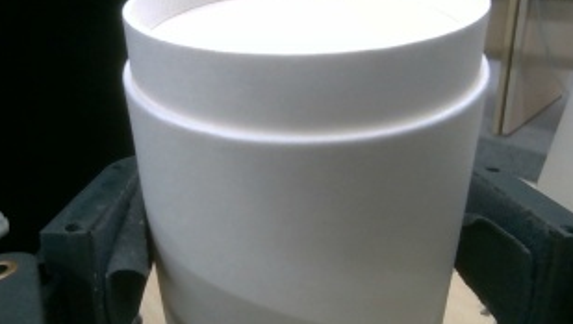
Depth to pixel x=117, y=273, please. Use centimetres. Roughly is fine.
7 centimetres
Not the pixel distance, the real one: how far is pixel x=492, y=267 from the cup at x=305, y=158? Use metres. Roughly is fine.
0.05 metres
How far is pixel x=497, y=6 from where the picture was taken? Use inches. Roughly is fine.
63 inches
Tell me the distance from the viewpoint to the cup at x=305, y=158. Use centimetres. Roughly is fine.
5 centimetres
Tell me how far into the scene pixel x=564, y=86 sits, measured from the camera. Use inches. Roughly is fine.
72 inches
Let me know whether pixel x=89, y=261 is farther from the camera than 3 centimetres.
yep
